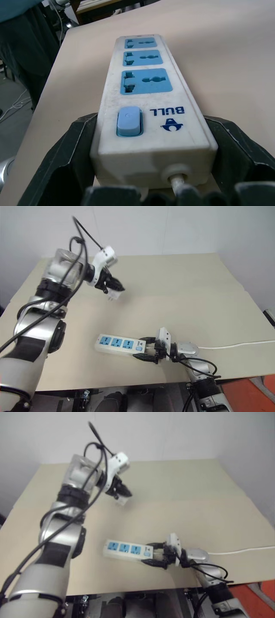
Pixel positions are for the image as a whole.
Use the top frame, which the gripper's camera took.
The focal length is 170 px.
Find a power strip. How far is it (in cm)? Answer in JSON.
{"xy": [148, 106], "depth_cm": 9.0}
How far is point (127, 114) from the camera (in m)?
0.08
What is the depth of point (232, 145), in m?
0.06
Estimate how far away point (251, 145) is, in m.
0.06
